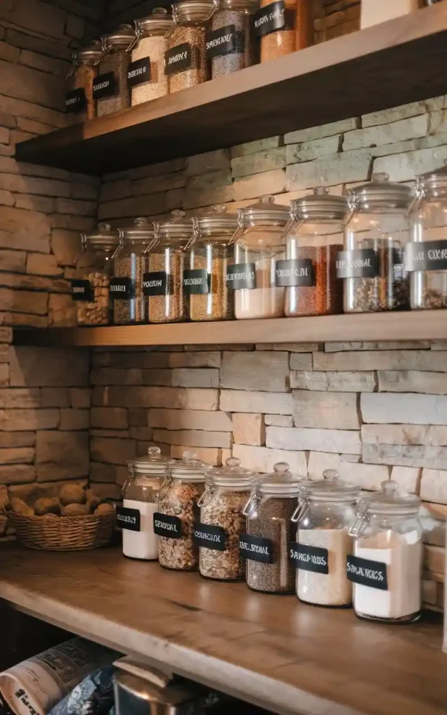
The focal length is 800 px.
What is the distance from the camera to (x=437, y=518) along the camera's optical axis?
1.47m

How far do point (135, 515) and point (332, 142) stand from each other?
912 millimetres

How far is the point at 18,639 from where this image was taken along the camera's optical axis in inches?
70.3

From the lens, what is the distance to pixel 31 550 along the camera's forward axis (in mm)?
1911

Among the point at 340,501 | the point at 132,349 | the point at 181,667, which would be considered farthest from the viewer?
the point at 132,349

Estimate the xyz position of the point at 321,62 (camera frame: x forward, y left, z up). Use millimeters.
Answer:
(1326, -162, 487)

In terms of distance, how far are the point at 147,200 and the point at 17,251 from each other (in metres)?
0.36

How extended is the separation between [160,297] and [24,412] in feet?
1.97

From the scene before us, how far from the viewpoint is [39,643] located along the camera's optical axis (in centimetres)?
183

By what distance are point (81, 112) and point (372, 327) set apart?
1.11 metres

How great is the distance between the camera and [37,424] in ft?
6.90

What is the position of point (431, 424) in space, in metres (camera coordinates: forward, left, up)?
(1.49, -0.39, -0.13)

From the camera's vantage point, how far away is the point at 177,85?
1.69m

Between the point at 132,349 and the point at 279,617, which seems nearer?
the point at 279,617

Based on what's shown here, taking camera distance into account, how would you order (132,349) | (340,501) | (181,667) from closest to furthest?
(181,667), (340,501), (132,349)

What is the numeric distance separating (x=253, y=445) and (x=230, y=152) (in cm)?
69

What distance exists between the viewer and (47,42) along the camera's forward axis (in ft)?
6.97

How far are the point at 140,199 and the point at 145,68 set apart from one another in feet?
1.41

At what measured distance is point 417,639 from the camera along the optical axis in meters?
1.30

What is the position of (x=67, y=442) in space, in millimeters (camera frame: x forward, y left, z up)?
(2174, 423, -230)

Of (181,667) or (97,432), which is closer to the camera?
(181,667)

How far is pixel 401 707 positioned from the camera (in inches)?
41.2

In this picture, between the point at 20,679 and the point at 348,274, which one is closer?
the point at 348,274
